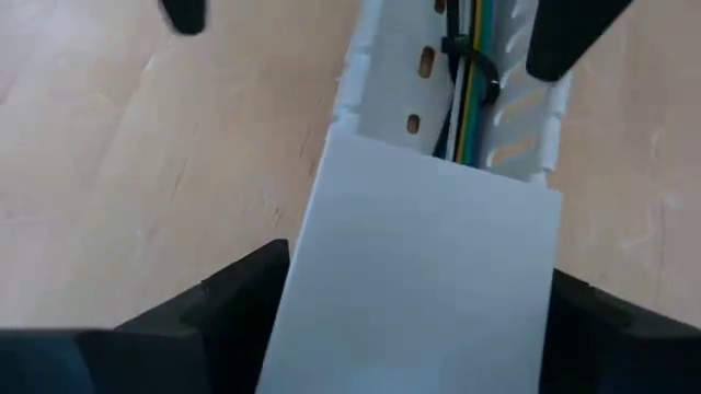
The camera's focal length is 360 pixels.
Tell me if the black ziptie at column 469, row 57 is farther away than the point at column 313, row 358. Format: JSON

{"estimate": true}

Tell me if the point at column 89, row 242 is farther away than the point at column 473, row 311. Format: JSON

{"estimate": true}

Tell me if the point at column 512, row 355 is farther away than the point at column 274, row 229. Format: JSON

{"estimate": false}

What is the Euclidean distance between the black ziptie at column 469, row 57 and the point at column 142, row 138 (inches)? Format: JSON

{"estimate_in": 4.7}

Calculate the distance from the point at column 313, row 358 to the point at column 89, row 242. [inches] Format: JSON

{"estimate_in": 3.9}

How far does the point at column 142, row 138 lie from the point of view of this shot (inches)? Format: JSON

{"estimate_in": 5.0}

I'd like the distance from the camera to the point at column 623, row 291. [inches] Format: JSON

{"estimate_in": 4.7}

